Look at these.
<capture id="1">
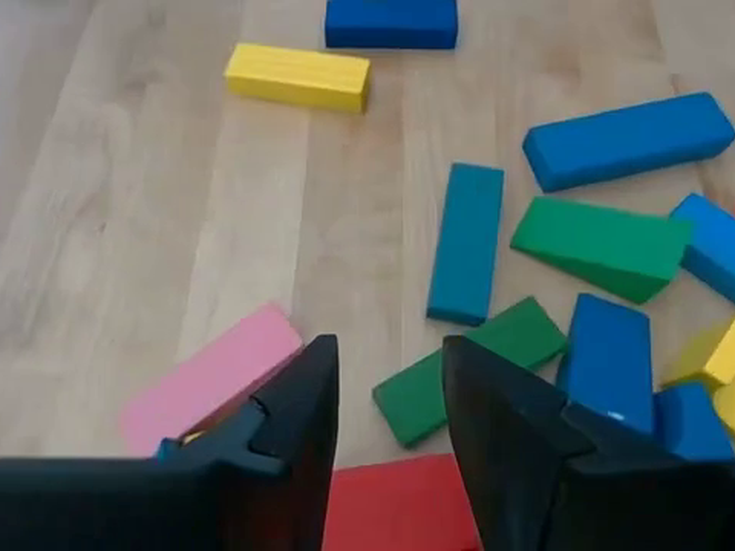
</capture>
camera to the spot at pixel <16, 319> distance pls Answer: about 20.8 cm
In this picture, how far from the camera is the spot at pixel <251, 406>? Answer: about 7.2 cm
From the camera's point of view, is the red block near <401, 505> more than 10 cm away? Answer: yes
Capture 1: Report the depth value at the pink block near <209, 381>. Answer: about 18.5 cm
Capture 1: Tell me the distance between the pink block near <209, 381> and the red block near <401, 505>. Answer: about 8.3 cm
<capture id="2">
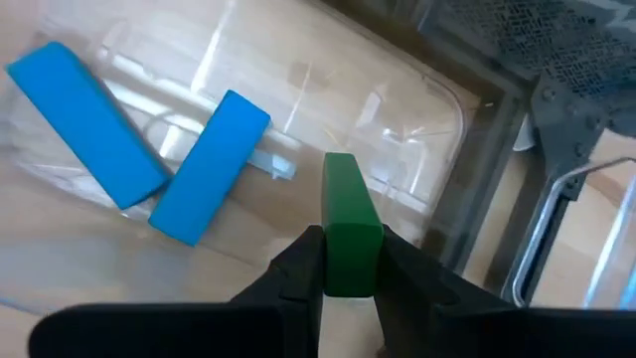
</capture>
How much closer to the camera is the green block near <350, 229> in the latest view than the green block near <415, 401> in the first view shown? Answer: 9.7 cm
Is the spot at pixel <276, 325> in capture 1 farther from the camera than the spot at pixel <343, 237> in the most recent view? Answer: yes
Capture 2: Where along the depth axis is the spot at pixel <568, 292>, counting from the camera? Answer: about 23.6 cm
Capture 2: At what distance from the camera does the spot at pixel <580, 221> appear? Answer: about 23.5 cm
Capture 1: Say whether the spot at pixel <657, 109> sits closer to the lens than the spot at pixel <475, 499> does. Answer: no
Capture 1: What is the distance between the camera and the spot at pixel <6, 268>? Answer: about 21.8 cm
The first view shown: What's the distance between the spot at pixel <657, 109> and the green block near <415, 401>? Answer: about 18.2 cm
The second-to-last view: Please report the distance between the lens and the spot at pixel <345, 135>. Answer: about 25.1 cm
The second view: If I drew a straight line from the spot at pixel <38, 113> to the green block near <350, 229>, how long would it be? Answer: about 16.4 cm
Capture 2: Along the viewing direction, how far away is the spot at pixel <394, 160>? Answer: about 19.8 cm
